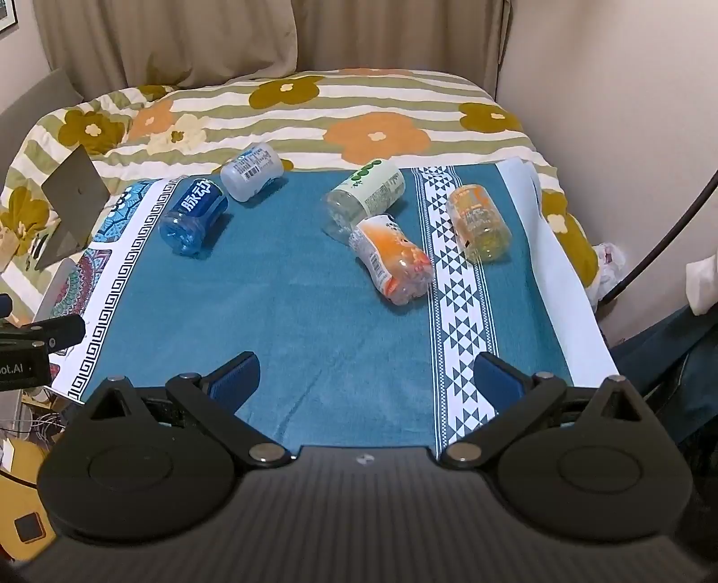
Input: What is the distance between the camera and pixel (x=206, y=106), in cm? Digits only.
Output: 103.8
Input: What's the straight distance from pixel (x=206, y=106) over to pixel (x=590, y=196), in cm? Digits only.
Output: 133.5
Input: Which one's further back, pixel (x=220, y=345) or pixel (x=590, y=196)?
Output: pixel (x=590, y=196)
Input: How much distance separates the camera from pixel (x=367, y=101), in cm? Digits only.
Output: 100.1
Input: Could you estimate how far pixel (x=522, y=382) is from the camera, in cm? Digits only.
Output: 8.8
